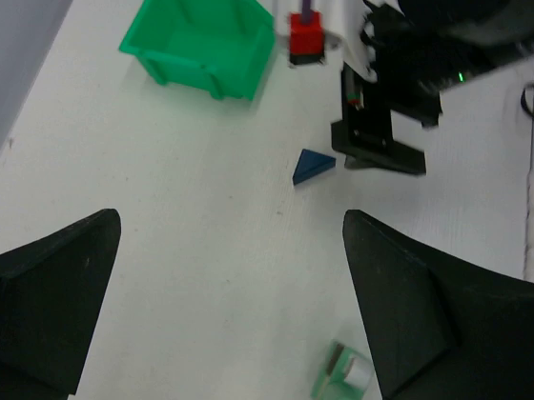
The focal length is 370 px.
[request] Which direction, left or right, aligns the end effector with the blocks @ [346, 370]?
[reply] right
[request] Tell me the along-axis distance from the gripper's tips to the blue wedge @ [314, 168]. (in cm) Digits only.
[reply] 21.5
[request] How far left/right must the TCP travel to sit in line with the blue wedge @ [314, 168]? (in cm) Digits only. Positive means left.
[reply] -8.8
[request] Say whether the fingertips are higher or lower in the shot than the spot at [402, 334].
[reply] higher
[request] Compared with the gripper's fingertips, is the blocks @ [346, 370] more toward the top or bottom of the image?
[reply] bottom
